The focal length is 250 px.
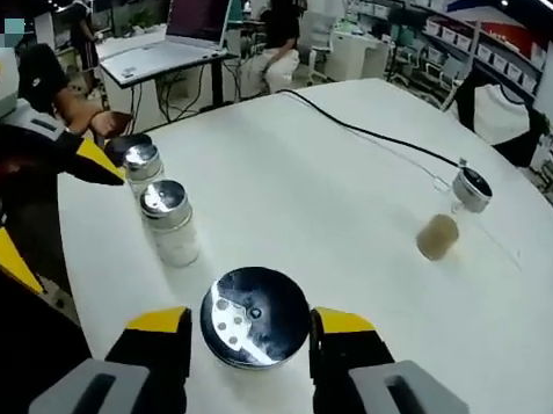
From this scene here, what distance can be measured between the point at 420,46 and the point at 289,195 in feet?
15.578

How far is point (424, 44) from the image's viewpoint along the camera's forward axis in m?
3.205

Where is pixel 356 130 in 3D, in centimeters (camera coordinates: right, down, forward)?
(18.0, -16.7, 50.3)

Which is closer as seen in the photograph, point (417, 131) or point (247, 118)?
point (247, 118)

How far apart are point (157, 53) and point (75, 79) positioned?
358.0 cm

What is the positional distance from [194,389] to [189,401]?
1.4 cm

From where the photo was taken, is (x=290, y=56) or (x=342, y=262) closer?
(x=342, y=262)

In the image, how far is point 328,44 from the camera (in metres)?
2.503

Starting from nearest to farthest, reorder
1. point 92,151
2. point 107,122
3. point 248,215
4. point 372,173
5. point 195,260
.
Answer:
point 92,151 < point 195,260 < point 248,215 < point 372,173 < point 107,122

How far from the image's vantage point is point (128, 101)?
149.0 cm

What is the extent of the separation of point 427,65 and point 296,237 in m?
4.387

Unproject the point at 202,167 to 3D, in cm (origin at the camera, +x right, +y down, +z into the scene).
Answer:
(-11.4, -6.1, 36.2)

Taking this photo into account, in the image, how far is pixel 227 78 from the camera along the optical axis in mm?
1762

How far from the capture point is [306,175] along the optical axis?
373 mm

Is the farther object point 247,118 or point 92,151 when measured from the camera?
point 247,118

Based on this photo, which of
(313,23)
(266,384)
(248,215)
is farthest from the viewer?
(313,23)

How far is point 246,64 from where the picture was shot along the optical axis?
174.6 cm

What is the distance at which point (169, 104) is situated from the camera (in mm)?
1949

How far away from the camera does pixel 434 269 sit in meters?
0.272

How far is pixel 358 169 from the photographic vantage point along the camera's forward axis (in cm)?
39.9

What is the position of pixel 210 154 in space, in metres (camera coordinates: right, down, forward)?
(-0.108, -0.086, 0.385)

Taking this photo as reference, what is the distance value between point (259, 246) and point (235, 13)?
1.701 m

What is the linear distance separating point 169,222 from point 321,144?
0.332 meters
